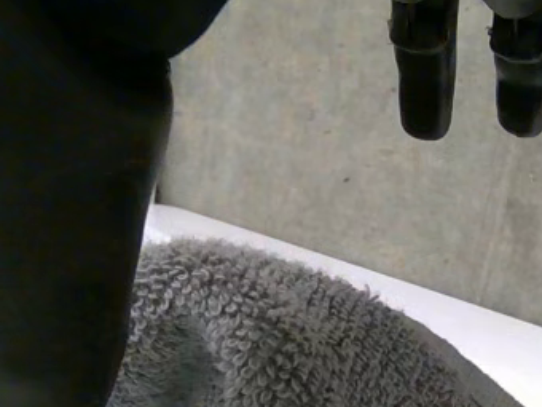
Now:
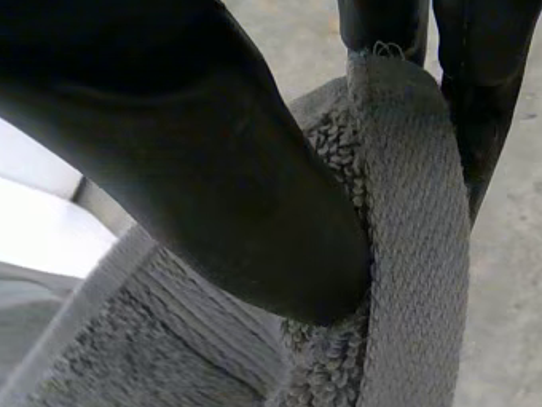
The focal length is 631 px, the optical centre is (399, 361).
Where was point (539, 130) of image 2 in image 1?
out of view
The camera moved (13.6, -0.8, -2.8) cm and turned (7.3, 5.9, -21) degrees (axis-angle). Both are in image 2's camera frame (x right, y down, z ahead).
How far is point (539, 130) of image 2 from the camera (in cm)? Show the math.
In image 1: out of view, so can't triangulate
Estimated depth ~ 64.3 cm
